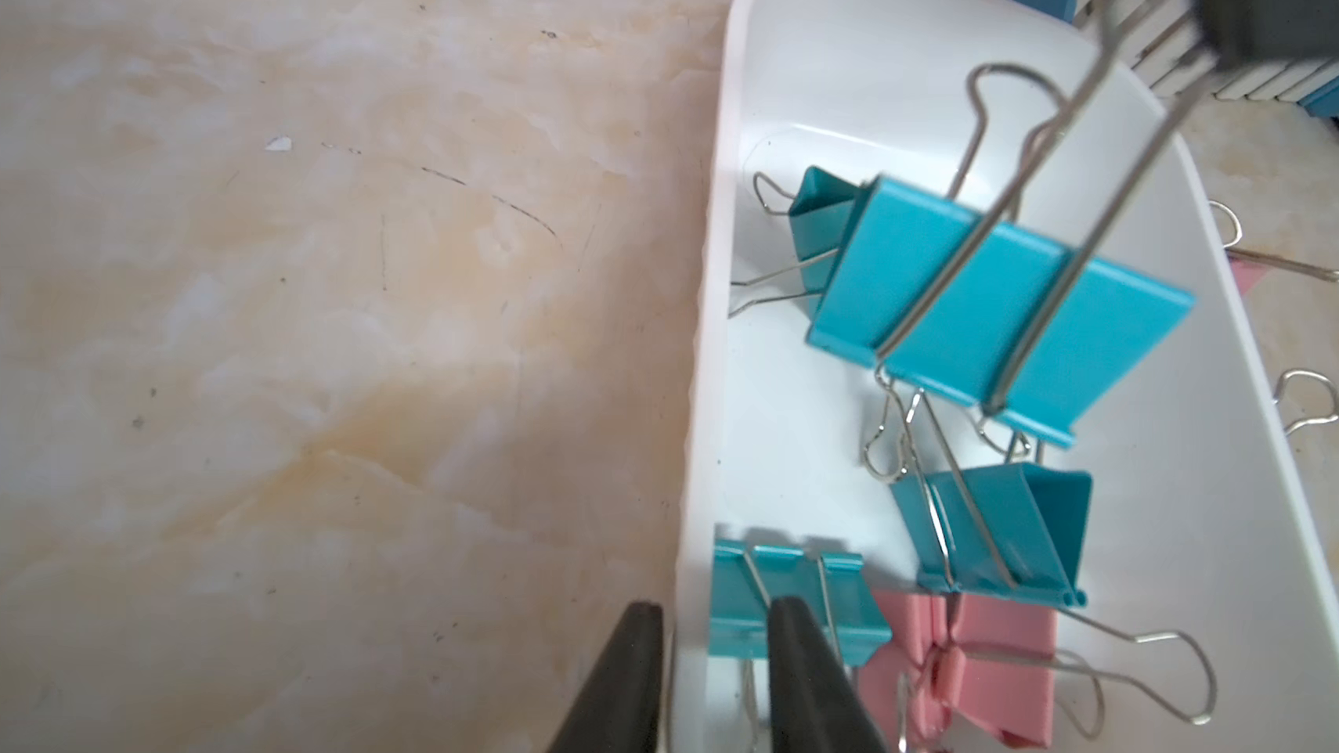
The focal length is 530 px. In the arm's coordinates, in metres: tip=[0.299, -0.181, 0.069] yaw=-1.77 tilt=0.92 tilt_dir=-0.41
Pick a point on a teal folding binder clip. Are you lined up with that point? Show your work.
Teal folding binder clip: pixel (1001, 309)
Spot straight below the gripper: (705, 629)
Error right in the image ≈ 0.040 m
Error up in the image ≈ 0.046 m
Image right, in the arm's axes = (cos(yaw), sin(yaw)) = (cos(-1.77), sin(-1.77)) = (-0.198, -0.980)
Image up, in the arm's axes = (-sin(yaw), cos(yaw)) = (0.980, -0.198)
Move = error right × image right + error up × image up = 0.040 × (-0.198, -0.980) + 0.046 × (0.980, -0.198) = (0.037, -0.048) m
New position = tip + move = (0.299, -0.181) + (0.037, -0.048) = (0.336, -0.229) m
Distance to move = √(0.037² + (-0.048)²) = 0.061 m
Lined up (within 0.02 m)? 0.061 ≥ 0.02, so no
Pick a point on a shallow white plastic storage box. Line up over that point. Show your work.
Shallow white plastic storage box: pixel (838, 23)
Spot straight below the gripper: (705, 629)
Error right in the image ≈ 0.049 m
Error up in the image ≈ 0.174 m
Image right, in the arm's axes = (cos(yaw), sin(yaw)) = (cos(-1.77), sin(-1.77)) = (-0.198, -0.980)
Image up, in the arm's axes = (-sin(yaw), cos(yaw)) = (0.980, -0.198)
Move = error right × image right + error up × image up = 0.049 × (-0.198, -0.980) + 0.174 × (0.980, -0.198) = (0.161, -0.082) m
New position = tip + move = (0.299, -0.181) + (0.161, -0.082) = (0.460, -0.263) m
Distance to move = √(0.161² + (-0.082)²) = 0.181 m
Lined up before the move (within 0.02 m)? 0.181 ≥ 0.02, so no
